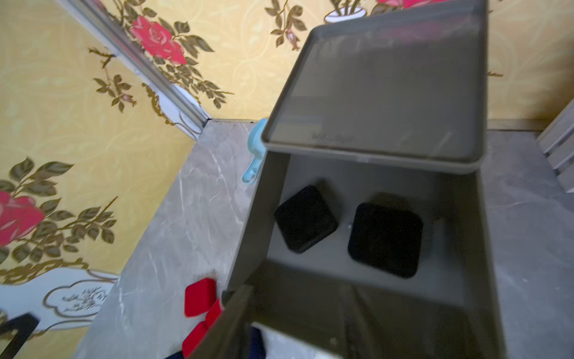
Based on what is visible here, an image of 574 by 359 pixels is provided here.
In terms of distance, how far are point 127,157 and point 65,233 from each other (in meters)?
0.206

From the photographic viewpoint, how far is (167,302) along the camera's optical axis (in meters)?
0.435

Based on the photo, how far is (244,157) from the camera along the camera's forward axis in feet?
1.799

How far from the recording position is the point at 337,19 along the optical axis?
0.328 meters

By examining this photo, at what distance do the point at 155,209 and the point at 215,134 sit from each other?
0.291 meters

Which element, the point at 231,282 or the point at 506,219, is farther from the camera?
the point at 506,219

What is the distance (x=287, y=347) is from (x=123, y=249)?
0.537m

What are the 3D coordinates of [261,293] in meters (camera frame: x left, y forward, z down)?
(0.033, 0.211, 0.110)

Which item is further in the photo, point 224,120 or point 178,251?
point 224,120

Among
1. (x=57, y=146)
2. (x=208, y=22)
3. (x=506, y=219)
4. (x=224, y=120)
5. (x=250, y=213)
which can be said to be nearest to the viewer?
(x=250, y=213)

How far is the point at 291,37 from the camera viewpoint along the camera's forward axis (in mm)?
379

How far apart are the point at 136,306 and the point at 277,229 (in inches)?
17.76

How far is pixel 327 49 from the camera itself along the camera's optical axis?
278 mm

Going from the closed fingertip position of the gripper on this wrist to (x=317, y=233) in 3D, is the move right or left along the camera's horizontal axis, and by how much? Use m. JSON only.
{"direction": "right", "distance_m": 0.025}

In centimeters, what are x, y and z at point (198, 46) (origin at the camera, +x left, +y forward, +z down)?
(21.3, 45.6, -28.4)

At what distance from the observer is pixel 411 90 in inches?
7.92

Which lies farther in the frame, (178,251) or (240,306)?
(178,251)

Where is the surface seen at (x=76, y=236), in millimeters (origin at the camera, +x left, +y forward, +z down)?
(517, 480, 124)

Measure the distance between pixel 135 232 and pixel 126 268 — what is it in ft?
0.338

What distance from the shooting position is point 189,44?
460 mm

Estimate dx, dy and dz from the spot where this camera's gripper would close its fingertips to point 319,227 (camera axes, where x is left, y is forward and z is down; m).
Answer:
(-0.027, 0.115, -0.005)

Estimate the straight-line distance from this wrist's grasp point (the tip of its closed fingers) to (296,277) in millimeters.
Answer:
127

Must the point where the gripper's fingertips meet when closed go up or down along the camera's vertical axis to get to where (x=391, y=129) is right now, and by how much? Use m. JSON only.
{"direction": "up", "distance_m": 0.095}

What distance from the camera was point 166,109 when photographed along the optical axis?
0.630m

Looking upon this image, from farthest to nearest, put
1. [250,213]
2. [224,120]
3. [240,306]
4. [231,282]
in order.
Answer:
1. [224,120]
2. [250,213]
3. [231,282]
4. [240,306]

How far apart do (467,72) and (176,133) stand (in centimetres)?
73.2

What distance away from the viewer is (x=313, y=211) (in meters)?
0.218
